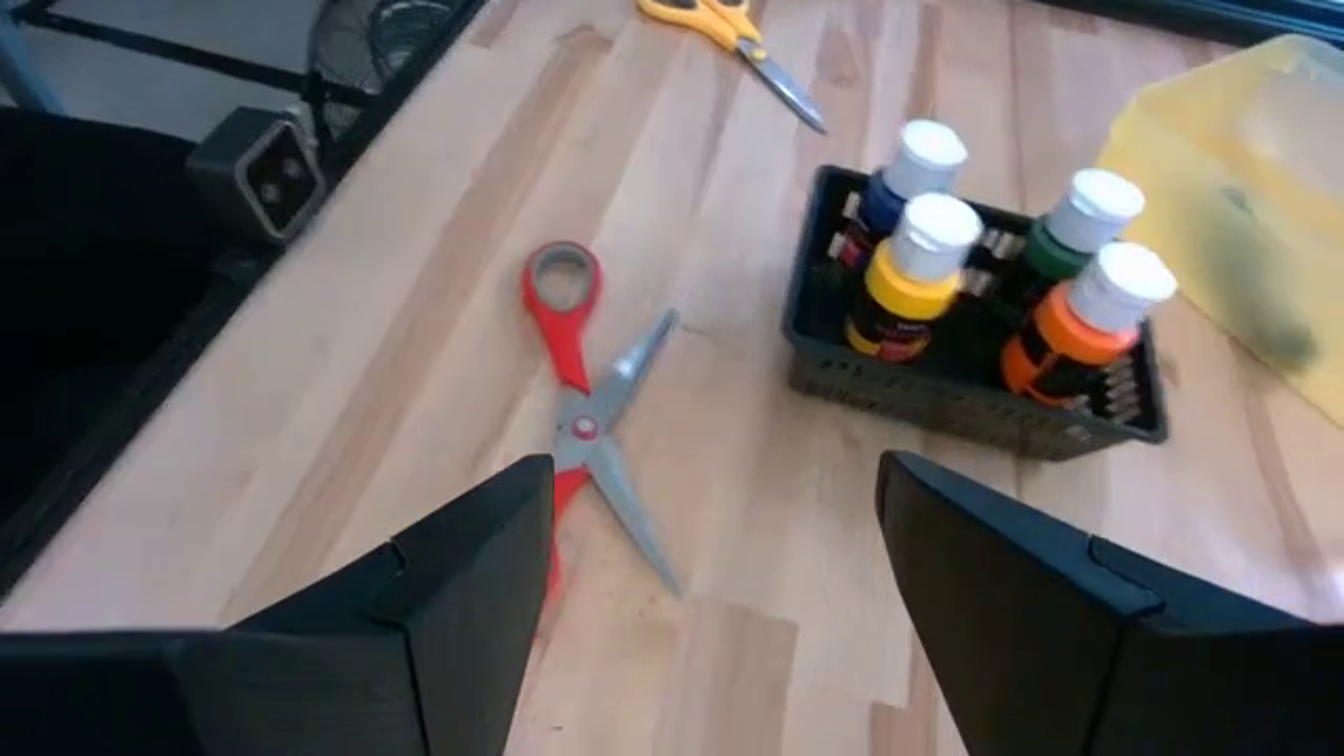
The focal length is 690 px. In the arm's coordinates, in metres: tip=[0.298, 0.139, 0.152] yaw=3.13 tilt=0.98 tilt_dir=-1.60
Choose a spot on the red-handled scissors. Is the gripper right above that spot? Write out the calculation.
Red-handled scissors: pixel (574, 400)
Where the gripper would land: (679, 694)
Offset right in the image ≈ -0.045 m
Offset up in the image ≈ 0.116 m
Image right, in the arm's axes = (cos(yaw), sin(yaw)) = (cos(3.13), sin(3.13)) = (-1.000, 0.012)
Image up, in the arm's axes = (-sin(yaw), cos(yaw)) = (-0.012, -1.000)
Move = offset right × image right + offset up × image up = -0.045 × (-1.000, 0.012) + 0.116 × (-0.012, -1.000) = (0.044, -0.117) m
Target = tip + move = (0.298, 0.139) + (0.044, -0.117) = (0.342, 0.022) m
Distance to move = √(0.044² + (-0.117)²) = 0.125 m
Lined up (within 0.02 m)? 0.125 ≥ 0.02, so no
